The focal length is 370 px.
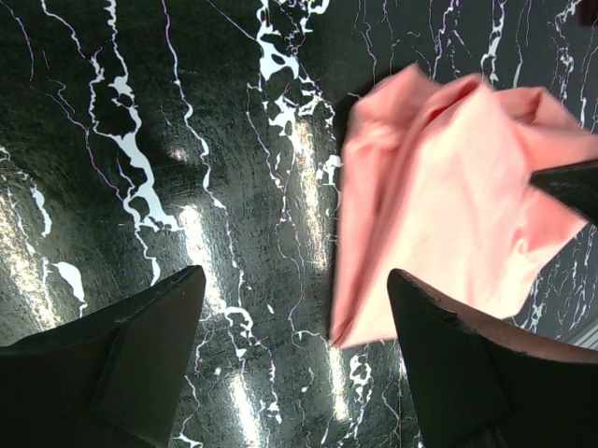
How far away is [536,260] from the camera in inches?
14.18

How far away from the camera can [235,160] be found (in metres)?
0.231

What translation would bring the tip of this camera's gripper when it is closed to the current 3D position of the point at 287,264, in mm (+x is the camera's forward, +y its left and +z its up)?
(124, 8, -9)

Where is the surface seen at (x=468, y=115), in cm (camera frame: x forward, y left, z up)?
(26.4, -12.3, 8.2)

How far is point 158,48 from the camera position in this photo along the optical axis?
0.192 m

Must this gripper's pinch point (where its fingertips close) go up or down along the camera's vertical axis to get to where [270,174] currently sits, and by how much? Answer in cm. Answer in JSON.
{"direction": "up", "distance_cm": 5.5}

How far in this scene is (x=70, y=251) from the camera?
0.198 meters

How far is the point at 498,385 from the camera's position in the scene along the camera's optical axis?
0.219 feet

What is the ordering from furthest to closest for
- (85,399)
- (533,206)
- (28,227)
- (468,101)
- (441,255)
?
(533,206) > (441,255) > (468,101) > (28,227) > (85,399)

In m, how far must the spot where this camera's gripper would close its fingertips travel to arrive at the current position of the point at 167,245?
0.110

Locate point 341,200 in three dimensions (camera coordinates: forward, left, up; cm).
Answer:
(28.3, -3.2, 2.1)

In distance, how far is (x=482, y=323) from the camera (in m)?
0.087

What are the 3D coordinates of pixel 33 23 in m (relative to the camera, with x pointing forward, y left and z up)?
(0.165, 0.122, 0.093)

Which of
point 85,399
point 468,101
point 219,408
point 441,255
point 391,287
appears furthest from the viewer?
point 441,255

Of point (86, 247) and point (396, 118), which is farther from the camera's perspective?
point (396, 118)

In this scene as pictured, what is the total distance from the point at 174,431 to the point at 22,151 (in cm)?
21.1

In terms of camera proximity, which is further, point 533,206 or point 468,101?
point 533,206

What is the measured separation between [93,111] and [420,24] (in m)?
0.237

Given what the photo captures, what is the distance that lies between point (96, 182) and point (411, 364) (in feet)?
0.587

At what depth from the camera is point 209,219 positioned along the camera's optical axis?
23.3 centimetres

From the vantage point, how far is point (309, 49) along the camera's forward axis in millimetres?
236

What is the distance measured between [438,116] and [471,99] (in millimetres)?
25

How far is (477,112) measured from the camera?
26.8 centimetres

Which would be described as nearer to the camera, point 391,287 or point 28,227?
point 391,287

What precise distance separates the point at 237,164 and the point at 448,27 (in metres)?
0.208

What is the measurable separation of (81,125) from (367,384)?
329 millimetres

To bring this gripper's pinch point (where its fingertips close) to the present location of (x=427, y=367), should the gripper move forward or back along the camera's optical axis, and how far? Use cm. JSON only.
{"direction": "back", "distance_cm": 4.6}
